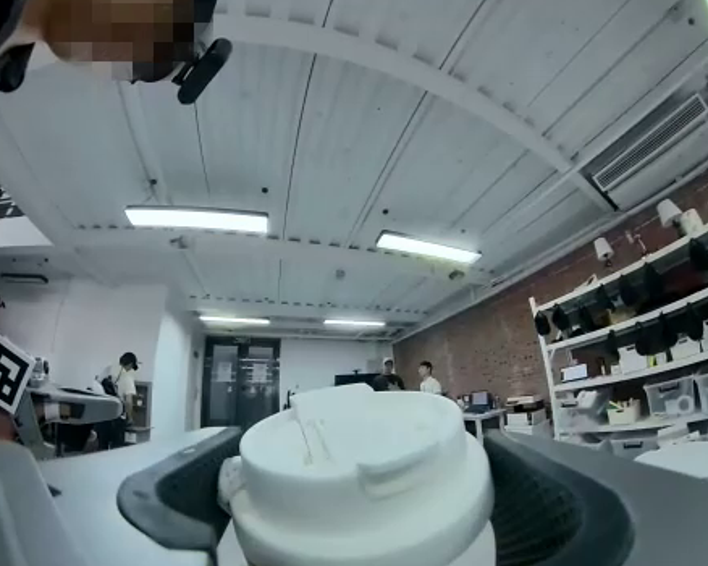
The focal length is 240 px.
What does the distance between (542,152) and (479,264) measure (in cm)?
217.5

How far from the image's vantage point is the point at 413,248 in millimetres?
2410

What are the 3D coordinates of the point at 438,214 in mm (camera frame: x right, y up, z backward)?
(917, 762, -2562)

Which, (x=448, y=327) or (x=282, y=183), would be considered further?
(x=448, y=327)

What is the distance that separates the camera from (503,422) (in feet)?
9.51

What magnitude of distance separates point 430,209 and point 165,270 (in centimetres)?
378.2

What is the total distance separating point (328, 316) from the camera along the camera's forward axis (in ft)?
16.08

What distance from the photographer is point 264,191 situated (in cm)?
218.1

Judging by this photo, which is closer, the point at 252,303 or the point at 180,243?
the point at 180,243

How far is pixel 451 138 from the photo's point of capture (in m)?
1.74

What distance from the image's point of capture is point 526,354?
2902 millimetres

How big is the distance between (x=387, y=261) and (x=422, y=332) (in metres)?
2.78

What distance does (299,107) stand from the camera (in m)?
1.51

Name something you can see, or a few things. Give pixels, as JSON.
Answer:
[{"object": "lid", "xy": [362, 482]}]

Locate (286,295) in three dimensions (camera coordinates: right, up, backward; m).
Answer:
(-1.207, -0.207, -4.315)

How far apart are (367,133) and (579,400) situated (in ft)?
9.64

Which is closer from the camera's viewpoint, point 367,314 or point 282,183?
point 282,183

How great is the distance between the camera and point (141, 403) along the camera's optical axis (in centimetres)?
250.3
